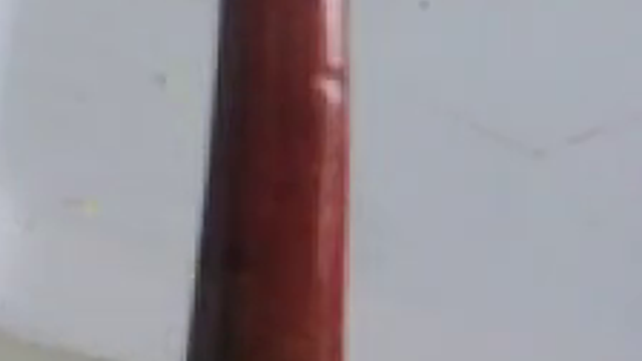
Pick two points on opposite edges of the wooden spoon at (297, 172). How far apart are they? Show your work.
Physical size ≈ 1.1 cm
Edge pixels: (207, 169), (347, 174)
Size in the image = sqrt((347 - 207)^2 + (174 - 169)^2) = 140 px
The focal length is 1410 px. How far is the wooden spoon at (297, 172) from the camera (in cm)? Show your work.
Depth = focal length * physical size / size in the image = 1410 * 1.1 / 140 = 11.1 cm
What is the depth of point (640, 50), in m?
0.216
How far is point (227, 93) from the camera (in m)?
0.108
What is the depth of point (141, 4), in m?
0.217
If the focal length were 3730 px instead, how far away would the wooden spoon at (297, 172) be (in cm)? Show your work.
Depth = focal length * physical size / size in the image = 3730 * 1.1 / 140 = 29.3 cm
